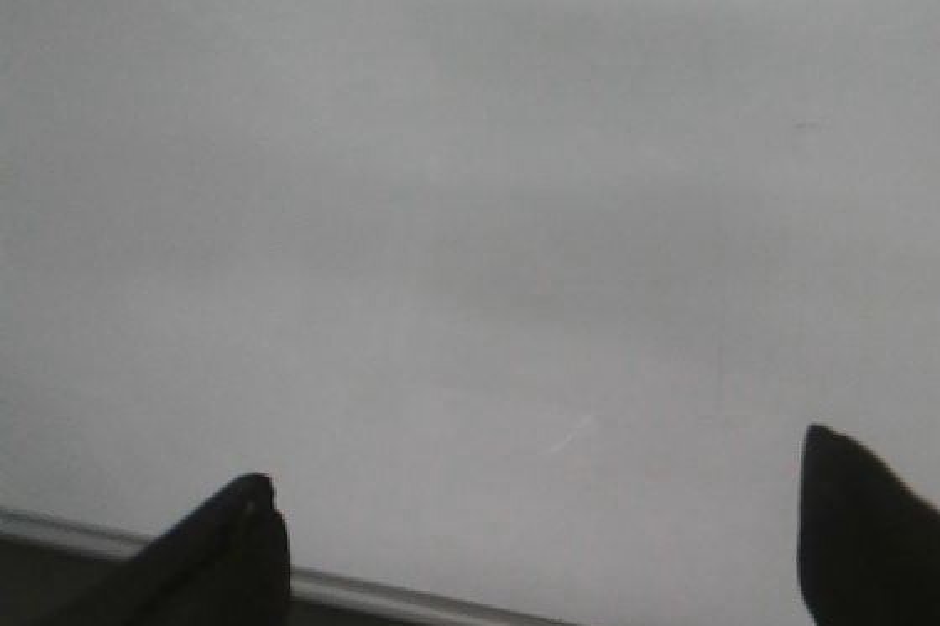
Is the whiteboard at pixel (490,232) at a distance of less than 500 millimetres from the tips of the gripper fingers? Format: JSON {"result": true}
